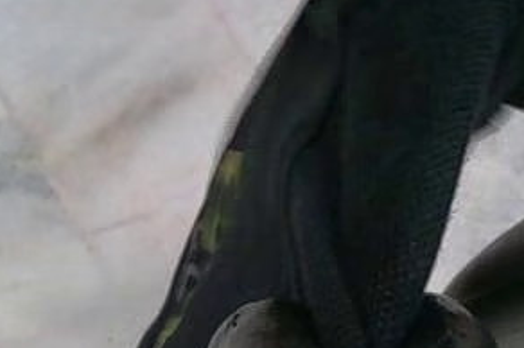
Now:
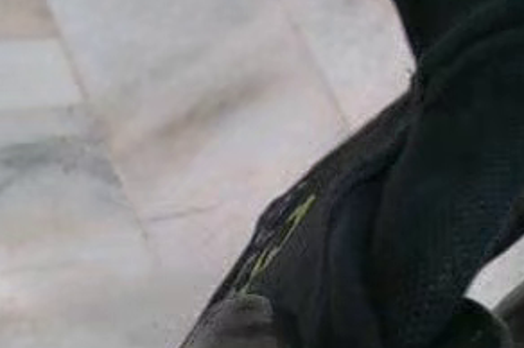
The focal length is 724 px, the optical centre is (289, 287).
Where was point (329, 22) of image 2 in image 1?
[255, 5]
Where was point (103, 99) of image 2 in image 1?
[29, 111]
